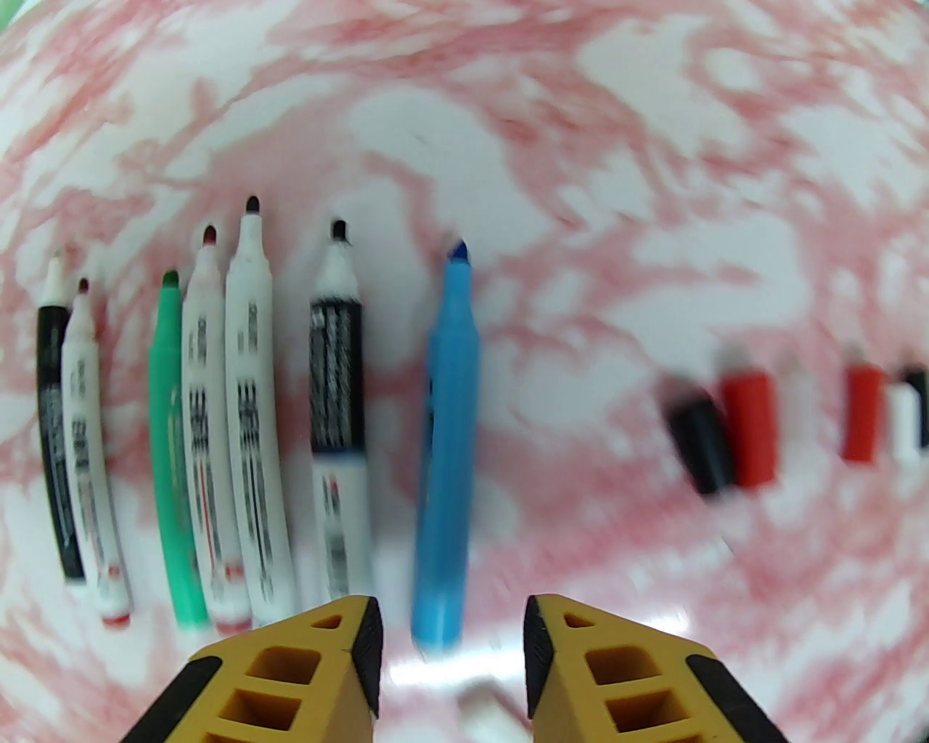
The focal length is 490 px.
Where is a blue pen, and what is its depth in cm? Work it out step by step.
Position in the image: (446, 476)
Endpoints: (423, 445), (474, 448)
Span in the image = √((474 − 423)² + (448 − 445)²) = 51 px
Physical span ≈ 1.4 cm
Distance from the camera = focal length × physical span / span in the image = 490 × 1.4 / 51 = 13.5 cm
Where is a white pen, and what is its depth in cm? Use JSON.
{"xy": [91, 501], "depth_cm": 12.9}
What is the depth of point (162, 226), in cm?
14.8
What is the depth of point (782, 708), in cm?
13.5
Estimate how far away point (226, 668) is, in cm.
6.1
